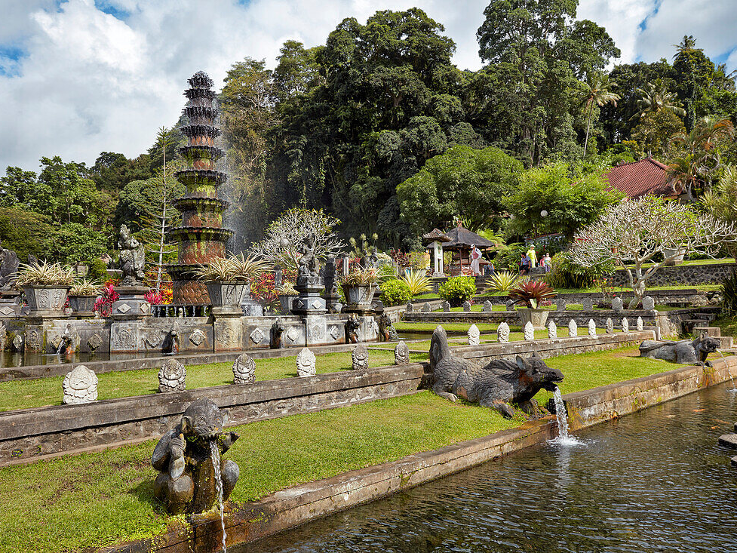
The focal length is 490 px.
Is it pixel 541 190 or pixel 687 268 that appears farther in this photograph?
pixel 541 190

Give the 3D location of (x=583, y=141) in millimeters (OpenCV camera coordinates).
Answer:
(22297, -14003, 50545)

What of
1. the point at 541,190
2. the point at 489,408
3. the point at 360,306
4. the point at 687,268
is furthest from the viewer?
the point at 541,190

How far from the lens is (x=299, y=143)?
49.9m

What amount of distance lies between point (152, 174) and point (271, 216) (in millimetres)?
13762

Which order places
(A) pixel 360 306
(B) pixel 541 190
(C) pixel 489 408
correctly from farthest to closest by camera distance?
1. (B) pixel 541 190
2. (A) pixel 360 306
3. (C) pixel 489 408

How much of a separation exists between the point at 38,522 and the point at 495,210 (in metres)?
41.6

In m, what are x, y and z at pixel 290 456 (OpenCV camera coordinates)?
(-0.80, 1.85, 5.01)

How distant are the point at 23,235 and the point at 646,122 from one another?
5447 centimetres

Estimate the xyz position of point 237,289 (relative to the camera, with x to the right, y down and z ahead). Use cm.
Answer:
(-299, 29, 1119)

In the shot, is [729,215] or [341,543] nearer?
[341,543]

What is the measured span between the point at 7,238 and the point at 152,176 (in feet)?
58.1

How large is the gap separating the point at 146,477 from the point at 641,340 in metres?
15.7

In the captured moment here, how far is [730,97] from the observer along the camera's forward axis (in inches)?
1852

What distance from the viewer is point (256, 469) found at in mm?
4606

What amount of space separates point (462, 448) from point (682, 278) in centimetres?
2571

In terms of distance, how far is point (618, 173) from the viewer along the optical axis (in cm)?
4120

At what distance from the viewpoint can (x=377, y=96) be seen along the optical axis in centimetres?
4731

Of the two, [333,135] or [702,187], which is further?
[333,135]

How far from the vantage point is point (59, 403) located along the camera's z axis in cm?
543

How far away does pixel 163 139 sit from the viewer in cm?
3373

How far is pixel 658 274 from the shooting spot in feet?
88.8

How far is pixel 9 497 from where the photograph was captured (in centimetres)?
380
